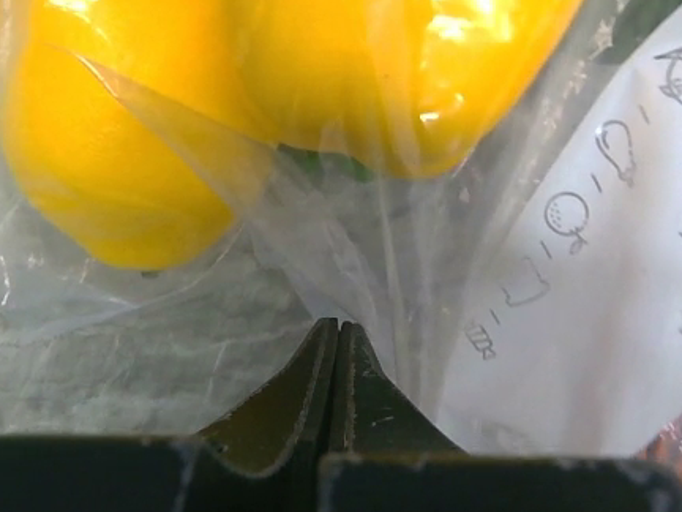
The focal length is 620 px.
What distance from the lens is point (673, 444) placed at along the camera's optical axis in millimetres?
112

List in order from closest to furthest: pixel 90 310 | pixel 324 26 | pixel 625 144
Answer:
pixel 324 26, pixel 625 144, pixel 90 310

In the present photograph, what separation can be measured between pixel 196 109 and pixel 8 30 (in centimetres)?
4.1

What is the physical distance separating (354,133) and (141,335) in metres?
0.116

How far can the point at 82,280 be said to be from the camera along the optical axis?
0.585ft

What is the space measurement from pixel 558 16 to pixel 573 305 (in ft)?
0.175

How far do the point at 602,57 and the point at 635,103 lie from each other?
0.034 ft

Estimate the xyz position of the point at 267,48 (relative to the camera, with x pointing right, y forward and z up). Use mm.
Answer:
(-11, 96, 32)

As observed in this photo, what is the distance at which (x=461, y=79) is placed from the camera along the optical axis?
9.1 cm

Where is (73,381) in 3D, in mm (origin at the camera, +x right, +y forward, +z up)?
(-78, 182, -36)

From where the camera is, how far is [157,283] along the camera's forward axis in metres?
0.187

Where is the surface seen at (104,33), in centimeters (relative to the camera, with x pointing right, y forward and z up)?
(-4.2, 11.1, 3.9)

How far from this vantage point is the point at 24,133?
0.120 metres

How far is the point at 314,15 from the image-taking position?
0.295 feet

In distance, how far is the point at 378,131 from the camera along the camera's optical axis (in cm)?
9.8

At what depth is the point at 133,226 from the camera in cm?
13.1

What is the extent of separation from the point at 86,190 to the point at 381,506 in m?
0.107

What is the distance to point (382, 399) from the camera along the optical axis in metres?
0.096

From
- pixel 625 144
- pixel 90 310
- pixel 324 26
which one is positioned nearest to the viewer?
pixel 324 26

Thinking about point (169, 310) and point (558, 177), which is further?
point (169, 310)

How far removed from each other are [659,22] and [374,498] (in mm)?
108

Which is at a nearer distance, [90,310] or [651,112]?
[651,112]

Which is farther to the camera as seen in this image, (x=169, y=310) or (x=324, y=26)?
(x=169, y=310)
